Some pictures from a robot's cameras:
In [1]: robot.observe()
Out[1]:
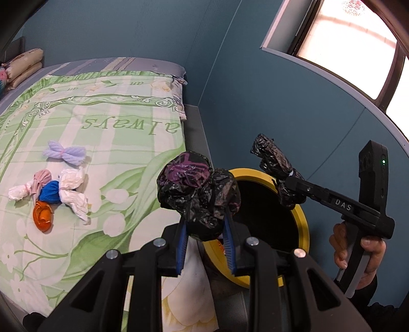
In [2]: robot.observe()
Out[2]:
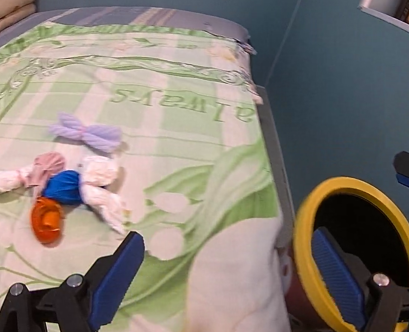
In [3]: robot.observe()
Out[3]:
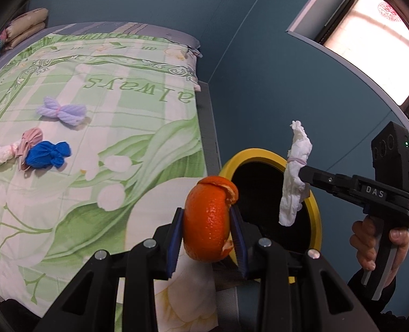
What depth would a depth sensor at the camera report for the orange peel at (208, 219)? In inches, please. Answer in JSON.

{"result_in": 3.6}

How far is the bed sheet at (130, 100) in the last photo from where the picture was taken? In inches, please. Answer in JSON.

{"result_in": 14.4}

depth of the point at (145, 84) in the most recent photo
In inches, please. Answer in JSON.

{"result_in": 16.6}

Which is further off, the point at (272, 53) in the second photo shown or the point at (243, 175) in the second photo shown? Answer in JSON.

{"result": "point at (272, 53) in the second photo shown"}

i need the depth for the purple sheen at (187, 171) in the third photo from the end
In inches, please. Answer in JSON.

{"result_in": 4.6}

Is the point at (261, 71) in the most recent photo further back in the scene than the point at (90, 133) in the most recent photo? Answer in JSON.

{"result": true}

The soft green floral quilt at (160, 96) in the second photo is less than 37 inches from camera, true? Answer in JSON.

{"result": true}

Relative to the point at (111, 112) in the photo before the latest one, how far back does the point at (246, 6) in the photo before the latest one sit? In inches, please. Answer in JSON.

{"result_in": 33.6}

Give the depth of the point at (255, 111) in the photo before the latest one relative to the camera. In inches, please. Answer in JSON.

{"result_in": 21.5}

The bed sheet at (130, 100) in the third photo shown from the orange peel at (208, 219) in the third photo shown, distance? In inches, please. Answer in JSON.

{"result_in": 15.2}

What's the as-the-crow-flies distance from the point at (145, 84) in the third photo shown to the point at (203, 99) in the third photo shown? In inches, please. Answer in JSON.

{"result_in": 42.3}

